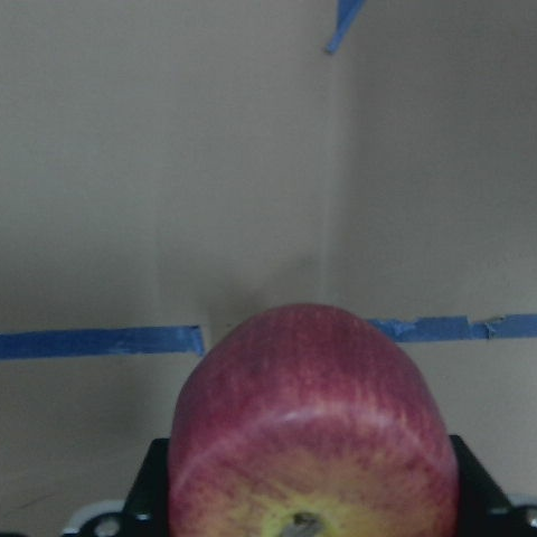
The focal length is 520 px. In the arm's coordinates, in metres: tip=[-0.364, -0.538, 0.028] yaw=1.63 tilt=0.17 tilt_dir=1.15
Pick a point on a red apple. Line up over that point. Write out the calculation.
Red apple: pixel (309, 433)
Spot straight below the gripper: (281, 402)
Error right in the image ≈ -0.010 m (as if seen from straight overhead; perspective puts the point's pixel right of the landing spot)
Error up in the image ≈ 0.035 m (as if seen from straight overhead; perspective puts the point's pixel below the landing spot)
Image right, in the arm's axes = (cos(yaw), sin(yaw)) = (cos(1.63), sin(1.63)) = (-0.059, 0.998)
Image up, in the arm's axes = (-sin(yaw), cos(yaw)) = (-0.998, -0.059)
Move = error right × image right + error up × image up = -0.010 × (-0.059, 0.998) + 0.035 × (-0.998, -0.059) = (-0.034, -0.012) m
Goal = tip + move = (-0.364, -0.538) + (-0.034, -0.012) = (-0.398, -0.550) m
Distance to move = √((-0.034)² + (-0.012)²) = 0.036 m
Lined up already (within 0.02 m)? 0.036 ≥ 0.02, so no
